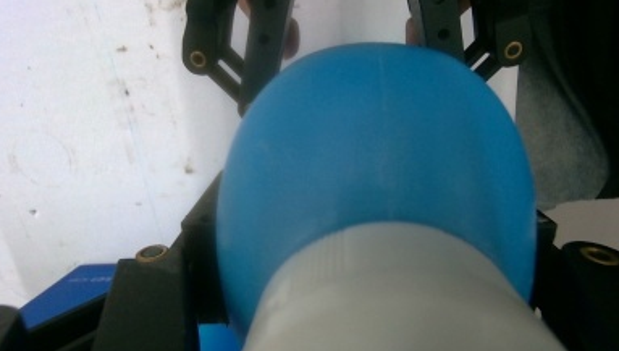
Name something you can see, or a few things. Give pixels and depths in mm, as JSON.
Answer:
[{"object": "blue box", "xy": [71, 291], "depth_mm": 288}, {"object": "stained white table sheet", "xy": [80, 118], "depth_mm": 285}, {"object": "blue bottle", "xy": [378, 167], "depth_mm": 76}, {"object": "grey cap", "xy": [403, 303], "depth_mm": 52}]

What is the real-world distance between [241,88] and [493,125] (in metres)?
0.076

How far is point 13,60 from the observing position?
0.899ft

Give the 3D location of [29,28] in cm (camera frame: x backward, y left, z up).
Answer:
(-26.5, 20.9, 11.0)

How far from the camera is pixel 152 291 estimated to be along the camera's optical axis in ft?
0.239

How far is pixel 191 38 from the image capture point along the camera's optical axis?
0.345 feet

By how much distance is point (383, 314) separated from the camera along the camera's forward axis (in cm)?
5.1

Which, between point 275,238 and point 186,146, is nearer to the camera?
point 275,238

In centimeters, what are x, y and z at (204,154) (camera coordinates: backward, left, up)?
(-28.5, 8.5, 1.7)

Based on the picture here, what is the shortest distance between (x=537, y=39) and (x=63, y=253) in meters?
0.493

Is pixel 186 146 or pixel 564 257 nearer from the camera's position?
pixel 564 257

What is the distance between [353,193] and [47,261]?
0.370m

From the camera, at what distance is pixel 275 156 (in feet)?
0.271

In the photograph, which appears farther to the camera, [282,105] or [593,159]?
[593,159]

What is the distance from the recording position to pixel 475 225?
7.5 centimetres

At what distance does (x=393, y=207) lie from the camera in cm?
7.4

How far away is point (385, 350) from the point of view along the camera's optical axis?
47 mm

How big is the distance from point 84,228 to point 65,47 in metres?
0.154
